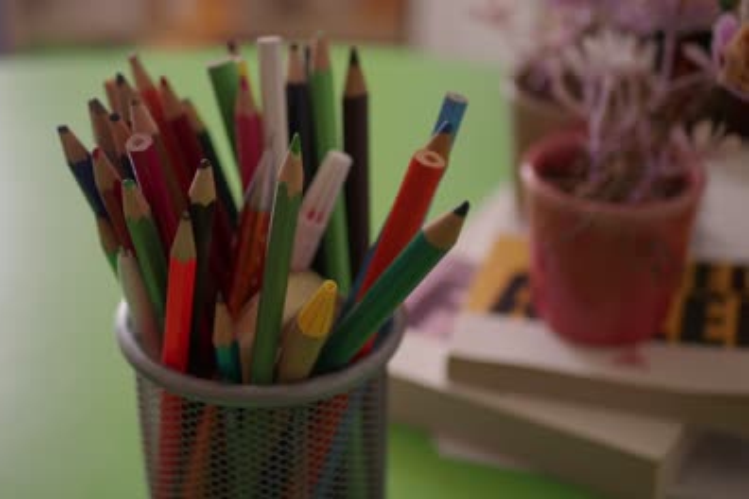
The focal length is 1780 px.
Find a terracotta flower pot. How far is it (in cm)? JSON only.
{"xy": [602, 252], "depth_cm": 73.5}
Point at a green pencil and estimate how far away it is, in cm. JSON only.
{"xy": [322, 146], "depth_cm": 63.7}
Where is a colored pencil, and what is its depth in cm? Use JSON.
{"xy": [176, 344], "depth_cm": 60.1}
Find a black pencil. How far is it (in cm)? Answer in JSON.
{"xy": [358, 159], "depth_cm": 63.9}
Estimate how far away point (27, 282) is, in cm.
88.6
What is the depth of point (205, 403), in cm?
60.4
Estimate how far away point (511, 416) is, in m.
0.74
